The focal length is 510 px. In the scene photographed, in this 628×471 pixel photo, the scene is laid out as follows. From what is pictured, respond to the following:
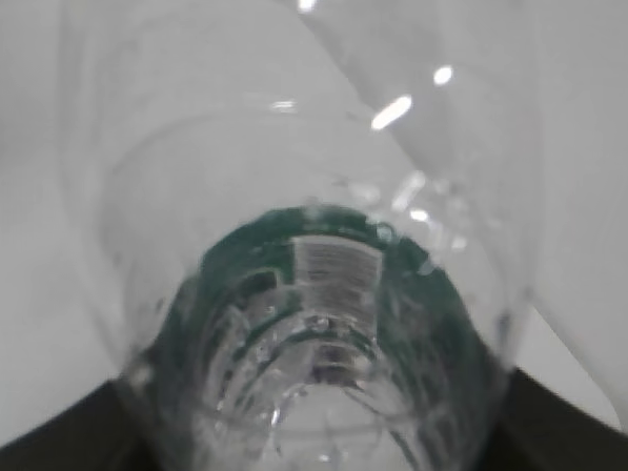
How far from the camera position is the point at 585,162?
0.40m

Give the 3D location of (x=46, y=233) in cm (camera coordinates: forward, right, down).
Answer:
(31.1, -15.9, -0.1)

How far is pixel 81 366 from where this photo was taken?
0.30 meters

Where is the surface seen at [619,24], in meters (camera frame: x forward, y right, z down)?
(0.345, 0.207, -0.143)

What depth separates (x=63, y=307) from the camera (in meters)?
0.30

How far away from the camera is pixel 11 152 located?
1.037ft

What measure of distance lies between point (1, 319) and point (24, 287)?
20 millimetres

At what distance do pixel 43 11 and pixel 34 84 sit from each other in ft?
0.21

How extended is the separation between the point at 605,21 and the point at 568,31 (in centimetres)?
2.3

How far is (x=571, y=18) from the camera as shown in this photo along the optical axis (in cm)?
35.8

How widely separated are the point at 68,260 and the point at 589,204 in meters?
0.38

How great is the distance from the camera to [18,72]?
337mm

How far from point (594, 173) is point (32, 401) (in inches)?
15.97

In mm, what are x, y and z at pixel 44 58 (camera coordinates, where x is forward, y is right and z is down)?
(351, -184, -121)

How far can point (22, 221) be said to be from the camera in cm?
30.5

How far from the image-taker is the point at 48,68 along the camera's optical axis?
35.0 centimetres

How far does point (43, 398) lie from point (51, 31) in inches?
9.77

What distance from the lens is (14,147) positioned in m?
0.32

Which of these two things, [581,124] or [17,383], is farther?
[581,124]

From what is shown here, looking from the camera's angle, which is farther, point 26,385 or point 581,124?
point 581,124
